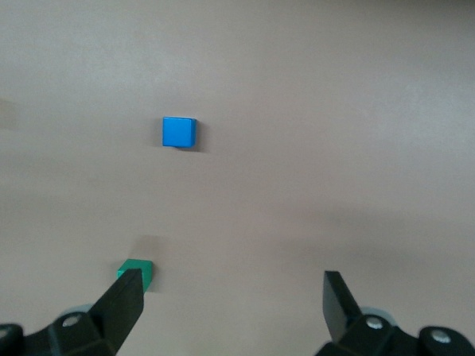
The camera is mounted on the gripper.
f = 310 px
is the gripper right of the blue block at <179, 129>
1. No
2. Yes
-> 2
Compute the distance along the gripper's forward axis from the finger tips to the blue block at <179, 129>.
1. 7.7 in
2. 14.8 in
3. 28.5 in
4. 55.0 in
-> 2
